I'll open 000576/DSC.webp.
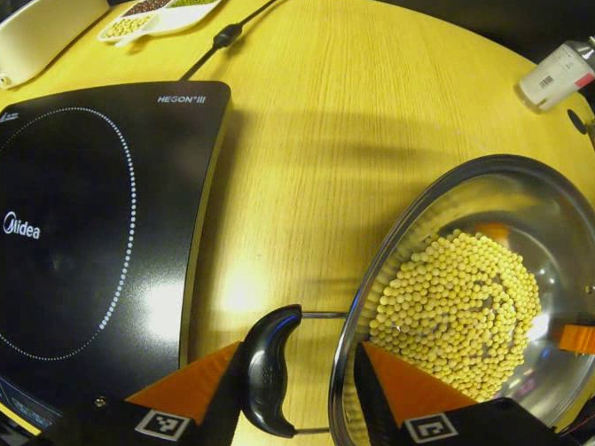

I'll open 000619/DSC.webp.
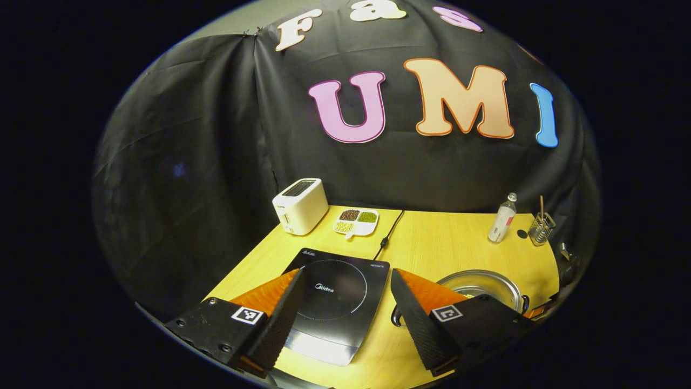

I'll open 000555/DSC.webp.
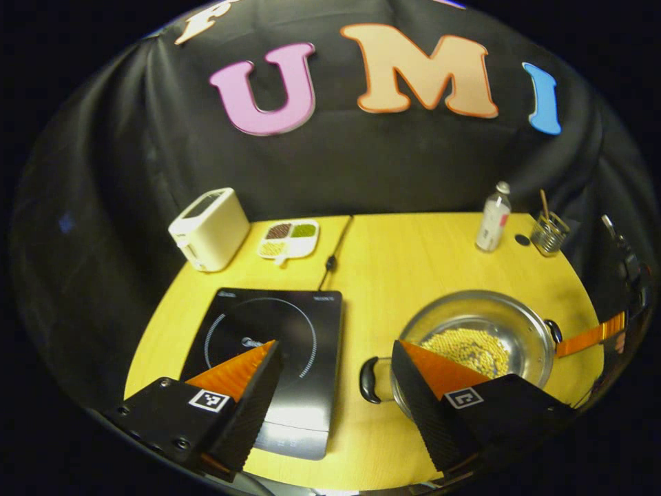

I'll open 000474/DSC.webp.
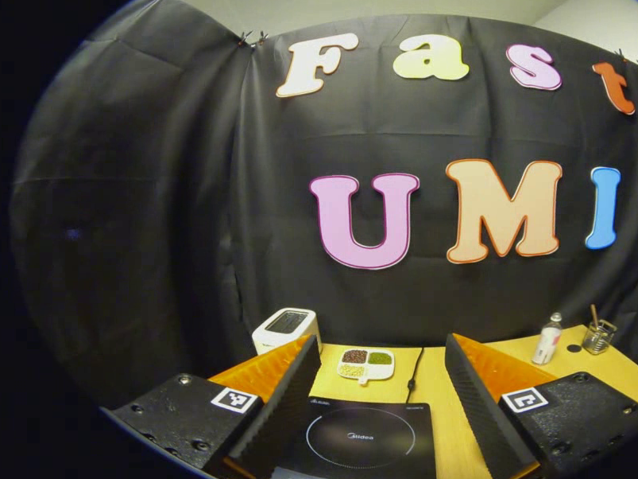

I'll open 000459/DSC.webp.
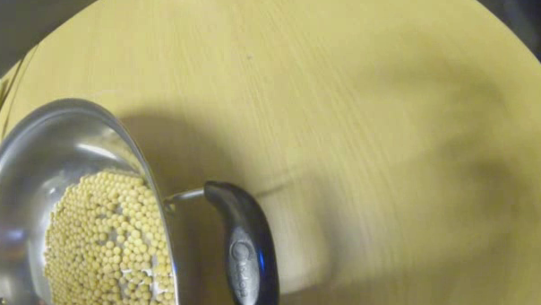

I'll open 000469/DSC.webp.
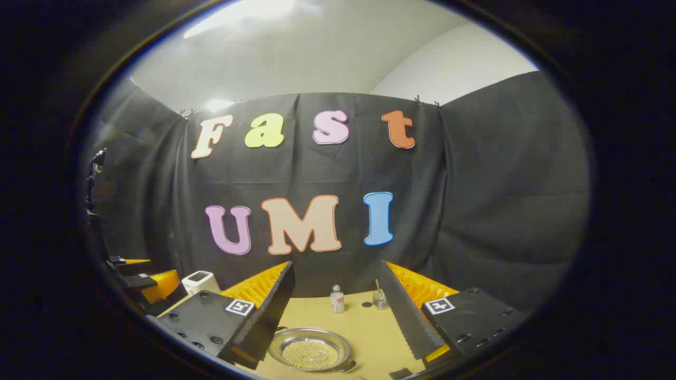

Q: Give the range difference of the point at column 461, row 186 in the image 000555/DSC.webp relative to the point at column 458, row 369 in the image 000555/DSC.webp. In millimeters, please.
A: roughly 361 millimetres
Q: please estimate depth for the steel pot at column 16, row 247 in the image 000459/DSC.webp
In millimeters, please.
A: roughly 189 millimetres
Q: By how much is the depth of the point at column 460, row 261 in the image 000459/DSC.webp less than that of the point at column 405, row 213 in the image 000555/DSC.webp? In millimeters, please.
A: 405 millimetres
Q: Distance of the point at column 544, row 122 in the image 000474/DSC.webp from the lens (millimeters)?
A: roughly 417 millimetres
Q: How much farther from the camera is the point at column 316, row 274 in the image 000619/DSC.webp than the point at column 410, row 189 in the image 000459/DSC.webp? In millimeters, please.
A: 204 millimetres
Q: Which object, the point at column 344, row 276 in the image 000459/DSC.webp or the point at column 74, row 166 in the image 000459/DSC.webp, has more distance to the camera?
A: the point at column 74, row 166 in the image 000459/DSC.webp
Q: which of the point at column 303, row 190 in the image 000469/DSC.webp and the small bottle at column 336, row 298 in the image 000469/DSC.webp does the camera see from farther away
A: the point at column 303, row 190 in the image 000469/DSC.webp
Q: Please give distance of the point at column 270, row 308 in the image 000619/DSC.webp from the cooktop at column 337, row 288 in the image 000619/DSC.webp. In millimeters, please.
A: roughly 291 millimetres
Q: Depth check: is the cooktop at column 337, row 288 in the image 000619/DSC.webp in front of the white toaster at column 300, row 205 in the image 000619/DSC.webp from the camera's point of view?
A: yes
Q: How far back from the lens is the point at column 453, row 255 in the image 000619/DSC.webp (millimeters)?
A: roughly 394 millimetres
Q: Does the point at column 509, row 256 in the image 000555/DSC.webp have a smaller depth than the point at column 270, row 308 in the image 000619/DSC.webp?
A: no
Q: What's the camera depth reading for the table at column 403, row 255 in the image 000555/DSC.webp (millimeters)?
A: roughly 463 millimetres
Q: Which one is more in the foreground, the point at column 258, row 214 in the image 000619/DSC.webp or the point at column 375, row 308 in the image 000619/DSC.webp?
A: the point at column 375, row 308 in the image 000619/DSC.webp
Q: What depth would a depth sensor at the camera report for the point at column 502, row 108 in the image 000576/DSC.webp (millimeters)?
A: roughly 241 millimetres
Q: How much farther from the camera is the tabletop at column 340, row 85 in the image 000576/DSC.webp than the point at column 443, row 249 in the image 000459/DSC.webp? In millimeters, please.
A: 69 millimetres
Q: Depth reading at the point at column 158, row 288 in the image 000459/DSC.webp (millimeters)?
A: roughly 170 millimetres
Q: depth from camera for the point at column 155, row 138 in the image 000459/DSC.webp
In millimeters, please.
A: roughly 221 millimetres
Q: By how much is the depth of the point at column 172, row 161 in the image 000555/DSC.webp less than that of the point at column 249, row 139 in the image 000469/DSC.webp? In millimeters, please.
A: 232 millimetres
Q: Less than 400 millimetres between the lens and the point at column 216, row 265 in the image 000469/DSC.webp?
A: no
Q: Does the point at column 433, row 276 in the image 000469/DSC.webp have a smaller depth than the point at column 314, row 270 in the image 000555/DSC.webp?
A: no
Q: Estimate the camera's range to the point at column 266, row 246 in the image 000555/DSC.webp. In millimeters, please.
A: roughly 515 millimetres
